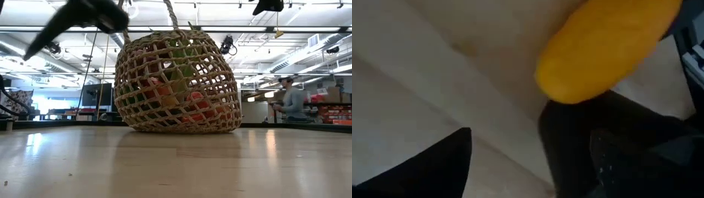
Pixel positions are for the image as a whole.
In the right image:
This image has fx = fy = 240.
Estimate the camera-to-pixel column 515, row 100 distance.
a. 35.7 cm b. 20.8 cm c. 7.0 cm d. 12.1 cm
b.
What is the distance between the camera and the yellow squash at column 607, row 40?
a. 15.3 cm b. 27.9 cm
a.
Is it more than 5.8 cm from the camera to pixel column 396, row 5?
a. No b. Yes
b.
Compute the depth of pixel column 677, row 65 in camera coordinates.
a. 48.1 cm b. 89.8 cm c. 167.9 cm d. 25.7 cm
d.
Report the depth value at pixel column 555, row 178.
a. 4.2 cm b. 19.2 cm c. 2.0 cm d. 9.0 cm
b.
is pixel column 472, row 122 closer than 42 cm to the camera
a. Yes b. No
a.
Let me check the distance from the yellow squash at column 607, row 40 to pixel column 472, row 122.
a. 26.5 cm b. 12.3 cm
b.
